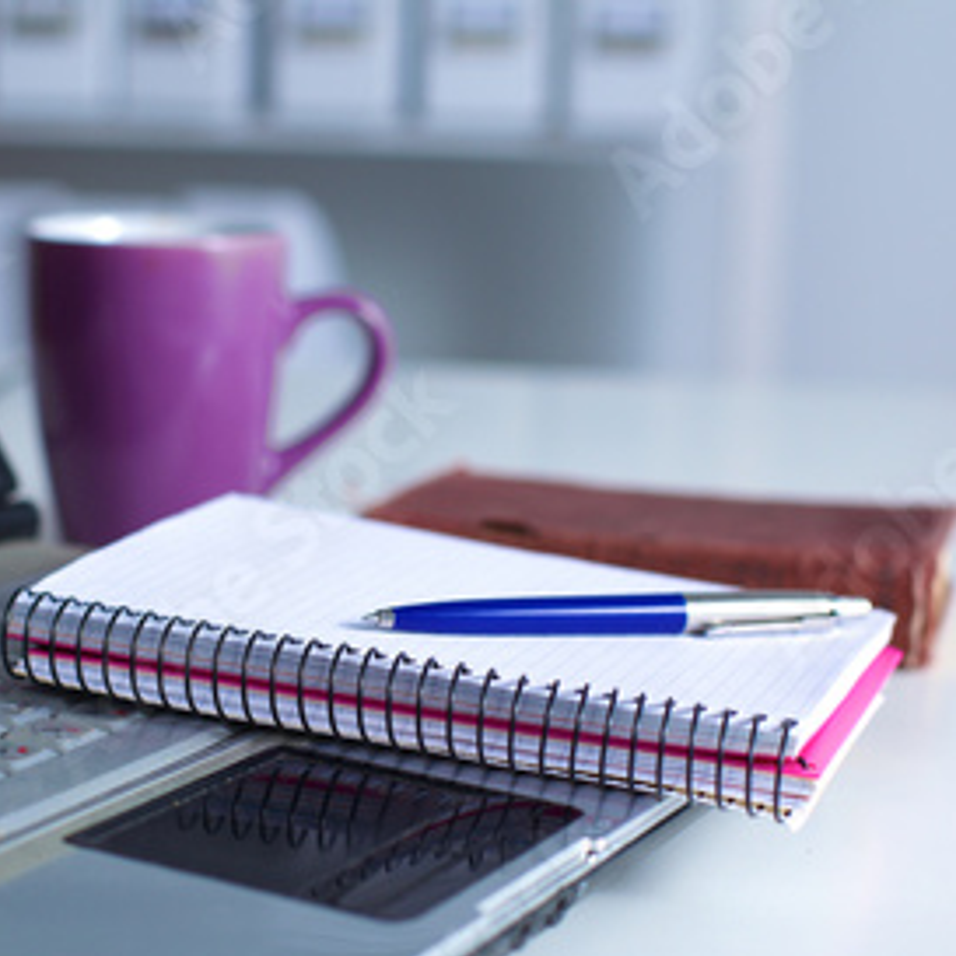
Q1. will need to grip the blue ballpoint pen, how wide is it
In centimetres, please. Roughly is fine. Don't use digits.
A1. one centimetre

Q2. For this image, determine the depth of the brown leather notebook. In centimetres, please. Roughly is fine. Don't use digits.
A2. ninety-one centimetres

Q3. So how long's the blue ballpoint pen? In centimetres, please. Roughly is fine. Don't use digits.
A3. thirteen centimetres

